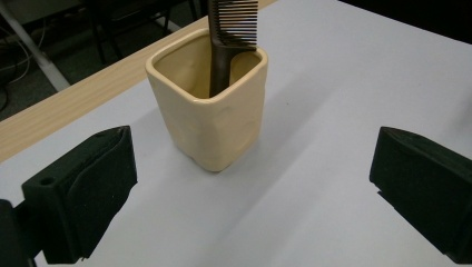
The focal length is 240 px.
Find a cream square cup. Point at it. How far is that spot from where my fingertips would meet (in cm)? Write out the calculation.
Where the fingertips would meet: at (256, 149), depth ≈ 11.4 cm
Cream square cup: at (214, 125), depth ≈ 18.6 cm
Ahead = object depth - fingertip depth = 18.6 - 11.4 = 7.2 cm
Right of the fingertips ≈ -2.6 cm
Down from the fingertips ≈ -1.4 cm
Straight-line distance = √(ahead² + right² + down²) = √(7.2² + (-2.6)² + (-1.4)²) = 7.8 cm
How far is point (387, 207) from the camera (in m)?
0.233
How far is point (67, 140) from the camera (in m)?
0.284
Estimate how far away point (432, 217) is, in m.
0.069
